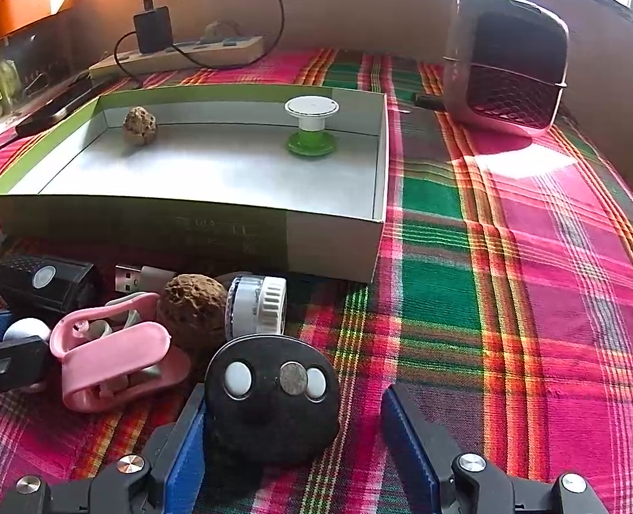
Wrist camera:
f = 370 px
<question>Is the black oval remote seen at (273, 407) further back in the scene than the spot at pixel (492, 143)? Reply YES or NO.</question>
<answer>NO</answer>
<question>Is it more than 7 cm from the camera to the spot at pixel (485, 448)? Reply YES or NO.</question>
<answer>YES</answer>
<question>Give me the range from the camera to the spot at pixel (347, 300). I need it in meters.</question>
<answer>Maybe 0.154 m.</answer>
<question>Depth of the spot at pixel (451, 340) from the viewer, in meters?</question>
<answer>Its depth is about 0.142 m.</answer>
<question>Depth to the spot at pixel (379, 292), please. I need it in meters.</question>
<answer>I'd say 0.158 m.</answer>
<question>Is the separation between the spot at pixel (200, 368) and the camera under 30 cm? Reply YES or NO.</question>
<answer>YES</answer>
